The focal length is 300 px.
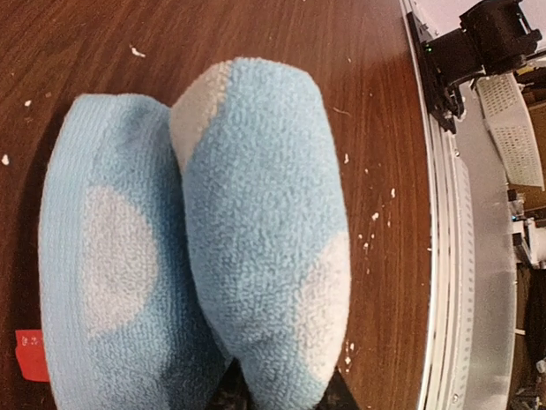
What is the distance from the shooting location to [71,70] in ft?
0.28

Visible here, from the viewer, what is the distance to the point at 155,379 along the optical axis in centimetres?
6.8

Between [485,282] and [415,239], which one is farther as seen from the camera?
[485,282]

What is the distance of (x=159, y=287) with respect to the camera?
75 mm

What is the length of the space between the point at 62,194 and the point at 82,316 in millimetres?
34

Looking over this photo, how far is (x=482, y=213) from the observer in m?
0.36

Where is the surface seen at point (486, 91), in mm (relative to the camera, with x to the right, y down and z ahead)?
(490, -267, 529)

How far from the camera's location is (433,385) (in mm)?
201

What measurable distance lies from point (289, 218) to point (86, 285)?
5.6 cm

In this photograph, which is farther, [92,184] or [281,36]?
[281,36]

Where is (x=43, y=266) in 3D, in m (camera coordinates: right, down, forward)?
(-0.063, 0.016, 0.064)

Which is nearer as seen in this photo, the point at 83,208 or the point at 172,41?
the point at 83,208

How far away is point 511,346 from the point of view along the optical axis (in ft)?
1.50

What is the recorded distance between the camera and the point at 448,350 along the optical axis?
0.740 feet

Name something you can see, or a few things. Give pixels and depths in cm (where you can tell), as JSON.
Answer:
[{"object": "red tag", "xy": [30, 354]}, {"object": "towel", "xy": [254, 221], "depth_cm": 6.6}]

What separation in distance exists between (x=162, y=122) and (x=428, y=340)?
0.24m

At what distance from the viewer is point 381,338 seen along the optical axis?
16.3 centimetres

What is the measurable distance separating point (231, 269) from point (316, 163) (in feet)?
0.10
